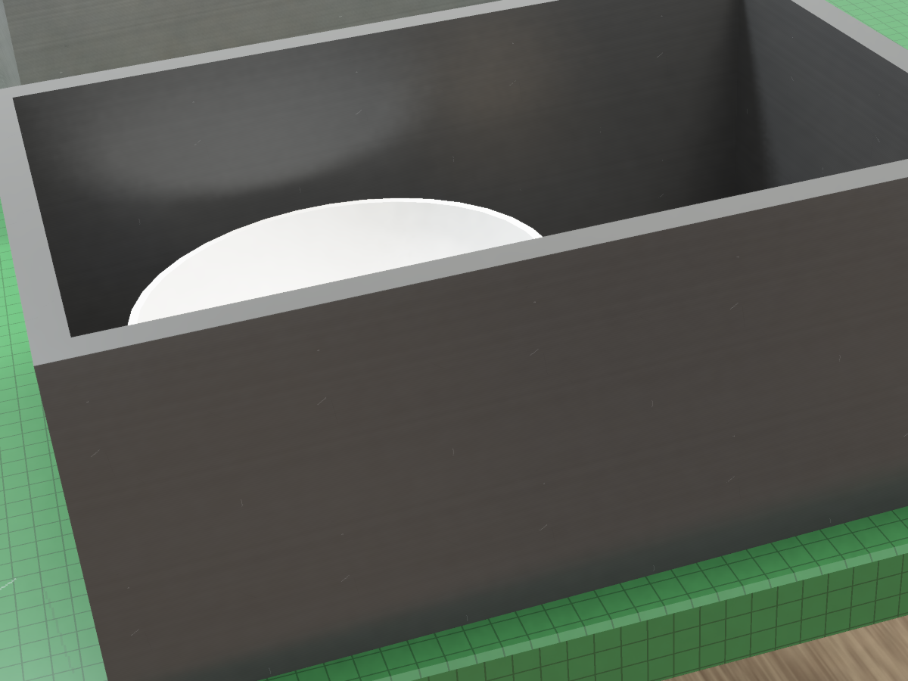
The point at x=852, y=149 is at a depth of 58.2 cm.
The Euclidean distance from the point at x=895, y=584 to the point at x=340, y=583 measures 17.9 cm.
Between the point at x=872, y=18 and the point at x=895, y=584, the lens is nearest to the point at x=895, y=584.
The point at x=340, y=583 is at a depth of 47.6 cm.
